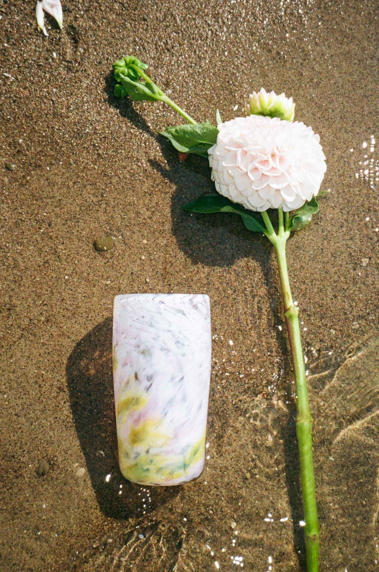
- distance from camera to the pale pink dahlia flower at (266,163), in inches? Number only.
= 12.9
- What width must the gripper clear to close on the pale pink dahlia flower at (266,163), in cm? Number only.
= 7.7
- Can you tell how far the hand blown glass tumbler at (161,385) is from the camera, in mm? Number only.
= 313
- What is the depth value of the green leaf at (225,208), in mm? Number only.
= 367
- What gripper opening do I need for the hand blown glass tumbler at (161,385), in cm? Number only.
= 5.8
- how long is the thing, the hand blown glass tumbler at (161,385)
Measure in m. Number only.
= 0.119
